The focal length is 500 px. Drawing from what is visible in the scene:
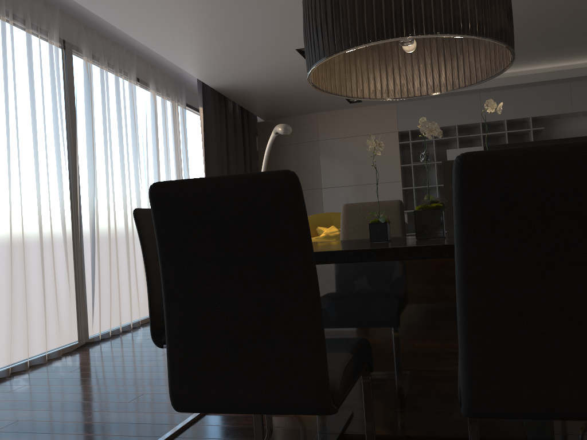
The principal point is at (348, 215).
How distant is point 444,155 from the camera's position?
7251 mm

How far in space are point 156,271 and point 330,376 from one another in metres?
1.12

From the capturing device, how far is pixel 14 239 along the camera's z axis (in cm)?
341

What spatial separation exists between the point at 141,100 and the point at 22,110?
167 centimetres

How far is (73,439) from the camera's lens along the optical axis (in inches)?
85.0

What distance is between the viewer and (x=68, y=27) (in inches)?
162

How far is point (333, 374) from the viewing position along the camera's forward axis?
48.6 inches

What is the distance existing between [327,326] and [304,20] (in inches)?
46.7

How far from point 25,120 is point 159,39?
126 cm

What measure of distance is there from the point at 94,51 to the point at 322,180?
352cm

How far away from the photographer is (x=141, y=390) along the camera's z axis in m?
2.79

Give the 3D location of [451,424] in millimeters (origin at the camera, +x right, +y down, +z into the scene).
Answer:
(384, 790, 1897)

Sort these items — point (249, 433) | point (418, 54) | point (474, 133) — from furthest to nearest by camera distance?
point (474, 133), point (249, 433), point (418, 54)

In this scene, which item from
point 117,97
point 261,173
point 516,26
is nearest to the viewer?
point 261,173

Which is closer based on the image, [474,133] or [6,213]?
[6,213]

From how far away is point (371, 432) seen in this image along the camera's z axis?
1594 millimetres

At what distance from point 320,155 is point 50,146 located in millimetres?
3954

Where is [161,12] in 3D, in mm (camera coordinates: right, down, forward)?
(-1385, -1499, 3728)

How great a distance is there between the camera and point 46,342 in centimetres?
358

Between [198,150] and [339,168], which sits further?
[339,168]

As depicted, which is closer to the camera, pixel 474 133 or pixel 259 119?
pixel 474 133

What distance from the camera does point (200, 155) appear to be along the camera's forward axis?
6696mm

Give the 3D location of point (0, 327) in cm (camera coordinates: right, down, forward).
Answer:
(-224, 73, 324)
